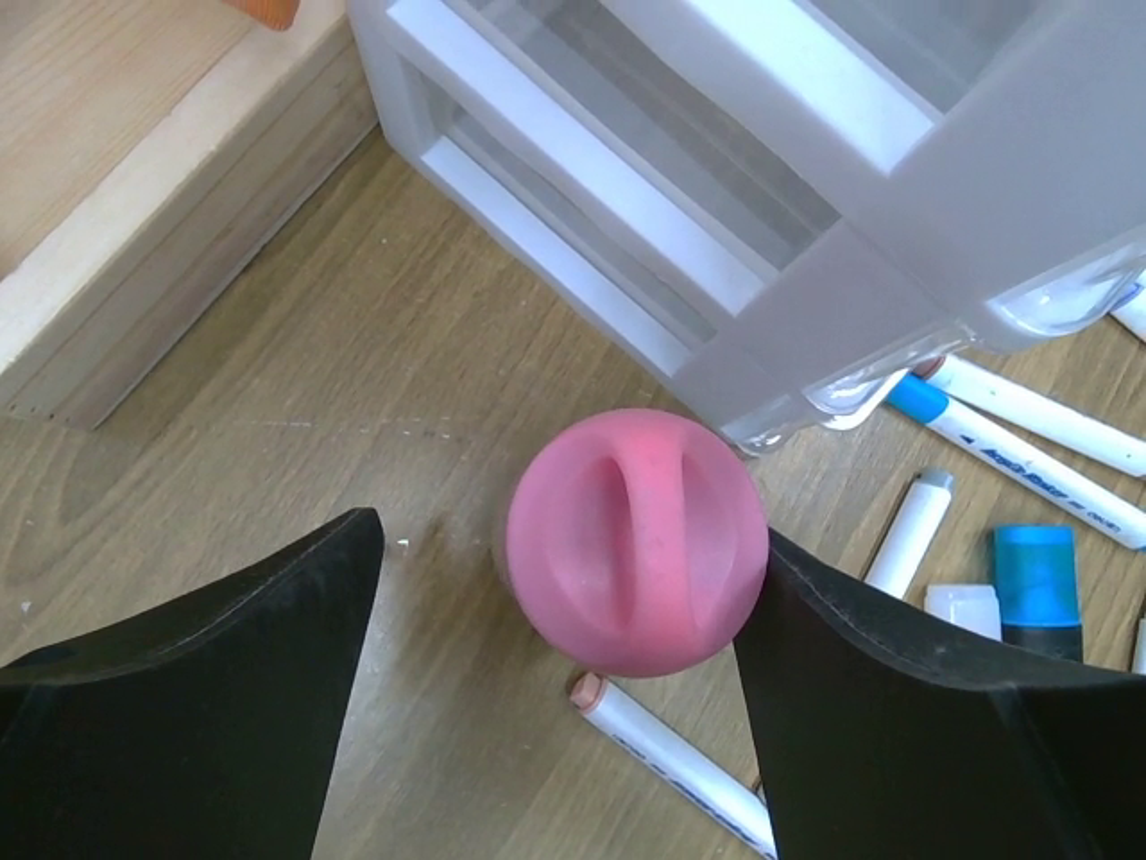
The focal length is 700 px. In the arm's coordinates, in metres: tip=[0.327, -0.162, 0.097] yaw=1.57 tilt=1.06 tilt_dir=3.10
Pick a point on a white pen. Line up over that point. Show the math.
White pen: pixel (602, 703)
Going straight down, the gripper lands at: (547, 527)
Error right in the picture ≈ 0.020 m
Error up in the picture ≈ -0.049 m
Picture right, in the arm's axes = (cos(yaw), sin(yaw)) = (cos(1.57), sin(1.57)) = (0.001, 1.000)
Picture up, in the arm's axes = (-sin(yaw), cos(yaw)) = (-1.000, 0.001)
Move = error right × picture right + error up × picture up = 0.020 × (0.001, 1.000) + (-0.049) × (-1.000, 0.001) = (0.049, 0.020) m
Goal = tip + move = (0.327, -0.162) + (0.049, 0.020) = (0.376, -0.142) m
Distance to move = √(0.049² + 0.020²) = 0.053 m
Lined up already (within 0.02 m)? 0.053 ≥ 0.02, so no
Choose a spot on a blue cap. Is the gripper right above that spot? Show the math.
Blue cap: pixel (1035, 586)
Going straight down, the gripper lands at: (547, 527)
Error right in the picture ≈ 0.162 m
Error up in the picture ≈ -0.015 m
Picture right, in the arm's axes = (cos(yaw), sin(yaw)) = (cos(1.57), sin(1.57)) = (0.001, 1.000)
Picture up, in the arm's axes = (-sin(yaw), cos(yaw)) = (-1.000, 0.001)
Move = error right × picture right + error up × picture up = 0.162 × (0.001, 1.000) + (-0.015) × (-1.000, 0.001) = (0.015, 0.162) m
Goal = tip + move = (0.327, -0.162) + (0.015, 0.162) = (0.342, 0.000) m
Distance to move = √(0.015² + 0.162²) = 0.163 m
Lined up (within 0.02 m)? 0.163 ≥ 0.02, so no
